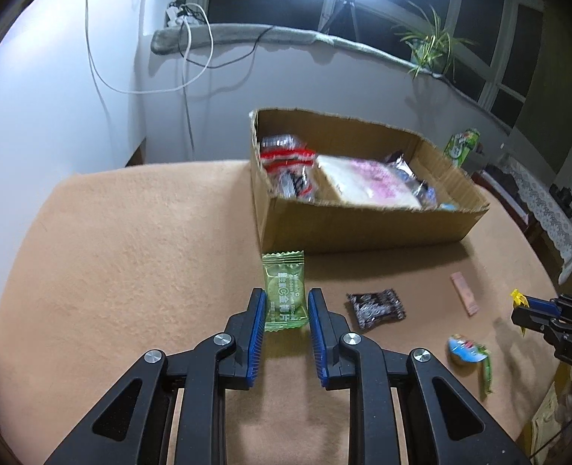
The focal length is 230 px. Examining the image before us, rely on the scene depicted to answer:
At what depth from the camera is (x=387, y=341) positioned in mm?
143

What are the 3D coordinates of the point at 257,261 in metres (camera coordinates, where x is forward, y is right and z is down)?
(0.176, -0.022, 0.022)

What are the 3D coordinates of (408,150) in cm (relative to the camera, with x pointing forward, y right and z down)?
(30.8, 19.1, -12.8)

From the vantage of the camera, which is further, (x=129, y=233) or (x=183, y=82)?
(x=183, y=82)

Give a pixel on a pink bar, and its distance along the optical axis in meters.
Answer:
(464, 293), 0.177 meters

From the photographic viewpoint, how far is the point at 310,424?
10.0cm

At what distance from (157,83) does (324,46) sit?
0.46 meters

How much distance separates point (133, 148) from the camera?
1.607 feet

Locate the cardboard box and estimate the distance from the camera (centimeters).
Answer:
(366,227), 16.0 centimeters

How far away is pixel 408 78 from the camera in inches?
21.18

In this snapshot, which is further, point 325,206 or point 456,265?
point 456,265

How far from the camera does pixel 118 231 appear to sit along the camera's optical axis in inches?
6.72

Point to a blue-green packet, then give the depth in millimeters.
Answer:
(469, 352), 115 millimeters

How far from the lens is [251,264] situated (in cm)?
17.4

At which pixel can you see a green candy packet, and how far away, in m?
[284, 291], 0.124 m

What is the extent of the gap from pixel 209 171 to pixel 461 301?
0.999 feet

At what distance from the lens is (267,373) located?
12.0 cm

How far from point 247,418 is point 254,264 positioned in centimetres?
11.1

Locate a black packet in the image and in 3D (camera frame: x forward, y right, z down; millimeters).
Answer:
(376,307), at (153, 65, 54)

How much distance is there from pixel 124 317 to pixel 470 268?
34.1cm

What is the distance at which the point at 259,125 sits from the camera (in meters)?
0.25

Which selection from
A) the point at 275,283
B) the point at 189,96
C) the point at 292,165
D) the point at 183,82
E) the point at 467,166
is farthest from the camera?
the point at 467,166
